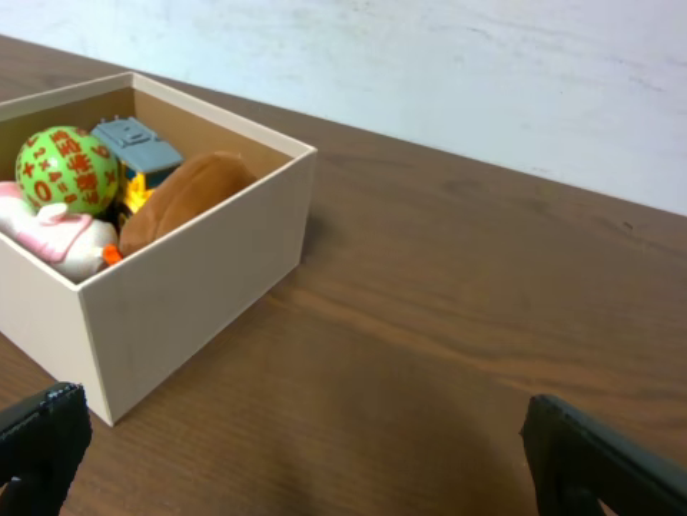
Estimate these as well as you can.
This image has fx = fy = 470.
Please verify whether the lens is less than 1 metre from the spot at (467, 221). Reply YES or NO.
YES

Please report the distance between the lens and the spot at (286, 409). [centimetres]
around 27.0 centimetres

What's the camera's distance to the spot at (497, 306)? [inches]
around 15.0 inches

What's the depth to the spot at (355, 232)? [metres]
around 0.423 metres

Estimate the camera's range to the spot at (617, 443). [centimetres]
around 7.6 centimetres

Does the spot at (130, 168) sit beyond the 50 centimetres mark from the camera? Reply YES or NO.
NO

